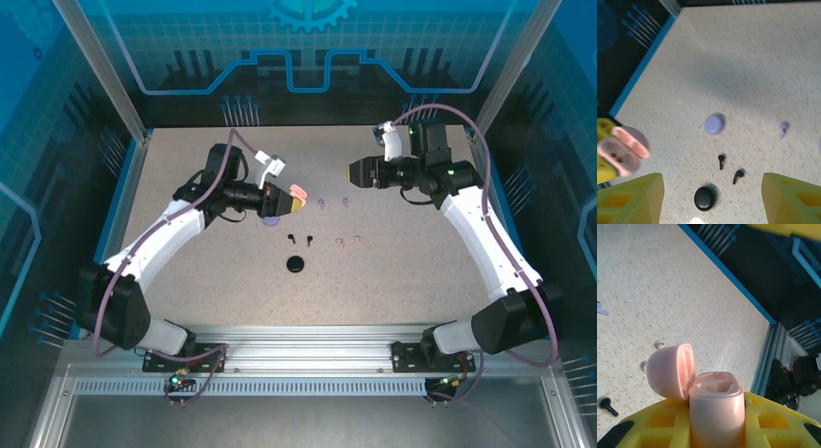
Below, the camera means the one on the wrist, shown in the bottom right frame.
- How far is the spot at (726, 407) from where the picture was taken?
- The camera is 2.5 inches from the spot at (726, 407).
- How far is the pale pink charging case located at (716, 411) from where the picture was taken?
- The camera is 2.5 inches from the pale pink charging case located at (716, 411).
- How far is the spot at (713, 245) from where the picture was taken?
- The camera is 26.9 inches from the spot at (713, 245).
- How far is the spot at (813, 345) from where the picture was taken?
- The camera is 29.4 inches from the spot at (813, 345).
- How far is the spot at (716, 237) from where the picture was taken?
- The camera is 26.1 inches from the spot at (716, 237).
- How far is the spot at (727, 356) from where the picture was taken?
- The camera is 18.7 inches from the spot at (727, 356).
